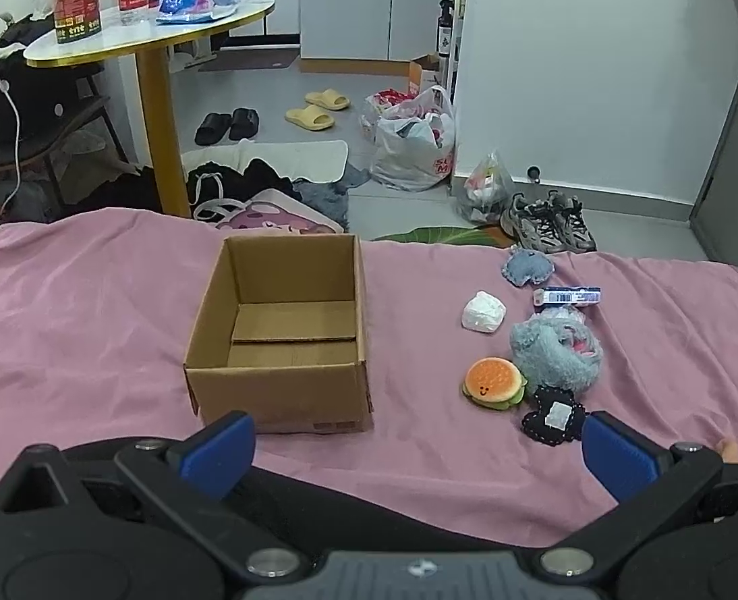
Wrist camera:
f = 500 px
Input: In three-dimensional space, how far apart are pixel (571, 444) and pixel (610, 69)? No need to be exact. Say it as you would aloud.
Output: fifty-one inches
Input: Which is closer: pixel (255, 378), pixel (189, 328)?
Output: pixel (255, 378)
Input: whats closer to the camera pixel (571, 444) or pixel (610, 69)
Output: pixel (571, 444)
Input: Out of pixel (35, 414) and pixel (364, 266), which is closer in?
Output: pixel (35, 414)
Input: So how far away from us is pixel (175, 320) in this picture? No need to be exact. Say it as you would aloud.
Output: twenty-two inches
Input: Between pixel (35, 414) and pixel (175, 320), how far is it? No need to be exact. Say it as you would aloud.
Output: eight inches
